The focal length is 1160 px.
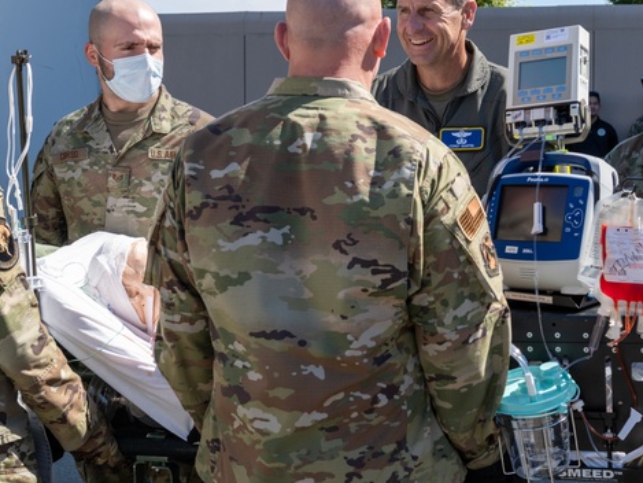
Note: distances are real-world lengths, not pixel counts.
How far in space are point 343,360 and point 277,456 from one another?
0.23 m

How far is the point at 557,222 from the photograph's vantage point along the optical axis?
2530 millimetres

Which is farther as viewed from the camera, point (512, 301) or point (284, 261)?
point (512, 301)

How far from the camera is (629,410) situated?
2.52m

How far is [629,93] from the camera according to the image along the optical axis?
39.6 feet

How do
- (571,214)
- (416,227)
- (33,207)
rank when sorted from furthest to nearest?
(33,207), (571,214), (416,227)

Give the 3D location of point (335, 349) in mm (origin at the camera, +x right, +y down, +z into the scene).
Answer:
(26, 199, 2143)

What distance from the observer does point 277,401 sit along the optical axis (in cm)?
218

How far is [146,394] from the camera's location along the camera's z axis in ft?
9.49

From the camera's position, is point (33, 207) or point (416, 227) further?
point (33, 207)

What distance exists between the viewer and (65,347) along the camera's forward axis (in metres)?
3.00

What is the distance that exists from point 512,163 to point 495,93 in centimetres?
85

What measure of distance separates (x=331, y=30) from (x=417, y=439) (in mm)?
810

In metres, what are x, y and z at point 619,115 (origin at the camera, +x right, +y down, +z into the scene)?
(3.16, -1.33, 12.13)

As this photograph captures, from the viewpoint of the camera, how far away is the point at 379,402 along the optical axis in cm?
220

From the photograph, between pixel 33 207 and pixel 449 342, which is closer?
pixel 449 342

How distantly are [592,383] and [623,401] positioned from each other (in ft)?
0.25

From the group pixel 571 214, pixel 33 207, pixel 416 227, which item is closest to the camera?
pixel 416 227

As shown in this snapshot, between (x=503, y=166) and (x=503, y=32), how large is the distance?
9.94m

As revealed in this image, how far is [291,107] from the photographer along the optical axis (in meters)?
2.21

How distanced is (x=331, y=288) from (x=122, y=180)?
1.66 metres

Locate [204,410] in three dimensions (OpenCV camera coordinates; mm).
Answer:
(-244, 356, 2449)

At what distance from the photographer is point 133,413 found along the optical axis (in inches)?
117
